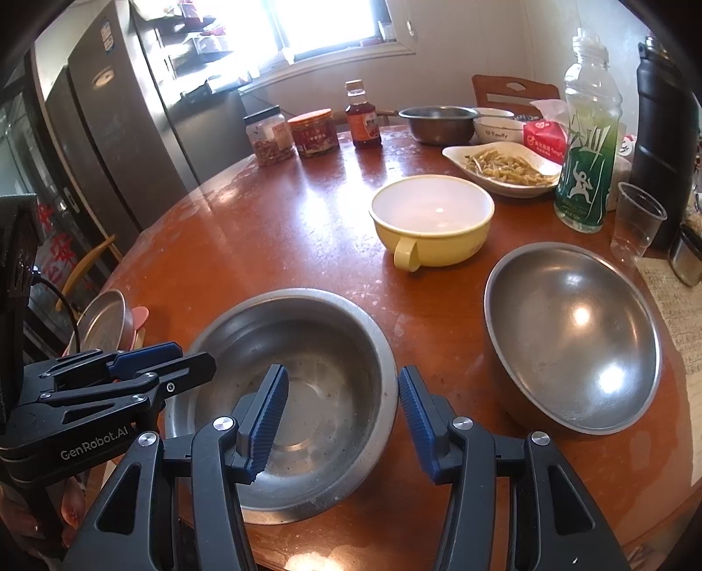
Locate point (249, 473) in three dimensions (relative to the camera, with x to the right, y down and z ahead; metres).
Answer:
(-0.028, 0.050, 0.063)

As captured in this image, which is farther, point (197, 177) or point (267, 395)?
point (197, 177)

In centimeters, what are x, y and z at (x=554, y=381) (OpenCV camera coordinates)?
(12.8, 5.0, 12.5)

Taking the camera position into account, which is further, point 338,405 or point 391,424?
point 338,405

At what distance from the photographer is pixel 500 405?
138 mm

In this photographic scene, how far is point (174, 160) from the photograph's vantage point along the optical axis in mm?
773

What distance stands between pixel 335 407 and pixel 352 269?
0.429 feet

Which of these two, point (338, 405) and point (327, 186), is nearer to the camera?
point (338, 405)

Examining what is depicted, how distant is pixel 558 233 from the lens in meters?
0.222

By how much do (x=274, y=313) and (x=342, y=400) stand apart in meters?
0.075

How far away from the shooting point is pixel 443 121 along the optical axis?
1.271 feet

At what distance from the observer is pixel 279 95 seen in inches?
43.15

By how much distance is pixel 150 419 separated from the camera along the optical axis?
0.080 m

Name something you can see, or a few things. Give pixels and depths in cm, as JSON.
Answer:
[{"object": "steel basin", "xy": [437, 123], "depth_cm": 39.7}, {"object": "white bowl", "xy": [498, 128], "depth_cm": 32.8}, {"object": "wide steel bowl", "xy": [322, 399], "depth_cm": 16.9}, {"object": "yellow bowl", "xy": [432, 220], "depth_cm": 25.2}, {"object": "sauce bottle", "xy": [362, 117], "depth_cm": 44.6}, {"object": "rounder steel bowl", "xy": [575, 343], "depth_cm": 12.2}]

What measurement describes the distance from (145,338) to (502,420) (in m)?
0.358

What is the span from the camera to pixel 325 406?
0.165 metres

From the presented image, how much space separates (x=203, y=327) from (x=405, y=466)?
222mm

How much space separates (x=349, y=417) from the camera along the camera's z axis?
156 millimetres
